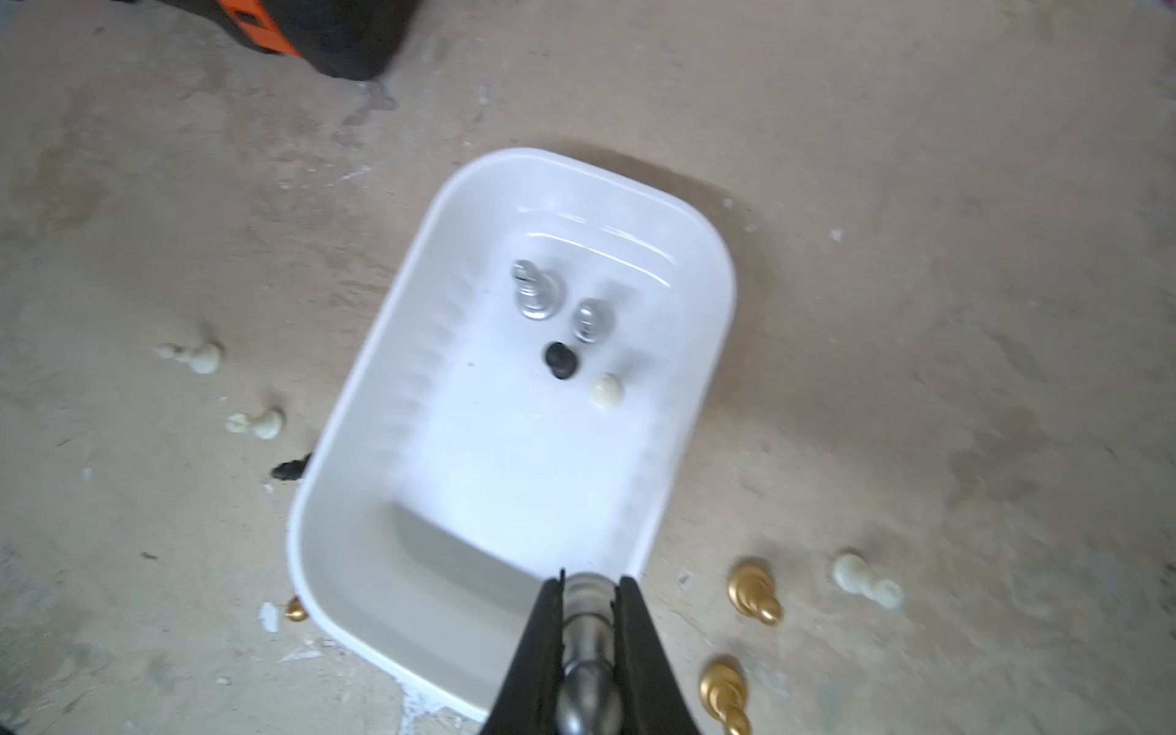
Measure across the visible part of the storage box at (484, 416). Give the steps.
Physical size ≈ 16.5 cm
Edge pixels: (357, 359), (668, 501)
Size in the image = √((668 - 357)² + (501 - 359)²) = 342 px
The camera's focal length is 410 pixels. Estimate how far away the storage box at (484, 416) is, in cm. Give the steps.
Distance from the camera = focal length · physical size / size in the image = 410 · 16.5 / 342 = 19.8 cm
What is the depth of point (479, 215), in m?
0.246
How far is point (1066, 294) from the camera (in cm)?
25.2
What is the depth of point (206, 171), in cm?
31.3
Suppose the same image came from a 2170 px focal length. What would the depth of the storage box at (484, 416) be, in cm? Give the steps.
Distance from the camera = focal length · physical size / size in the image = 2170 · 16.5 / 342 = 104.7 cm
